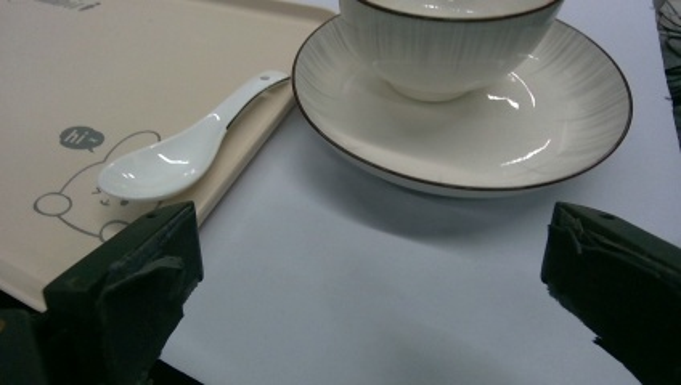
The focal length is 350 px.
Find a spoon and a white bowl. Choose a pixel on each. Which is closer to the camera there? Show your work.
Spoon: at (151, 172), depth ≈ 18.1 cm
White bowl: at (440, 47), depth ≈ 15.4 cm
Compare the depths: 15.4 < 18.1
Answer: white bowl
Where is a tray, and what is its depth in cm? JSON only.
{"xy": [119, 68], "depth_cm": 26.2}
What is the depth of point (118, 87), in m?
0.247
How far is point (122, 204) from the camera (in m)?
0.184
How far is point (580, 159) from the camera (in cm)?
16.9
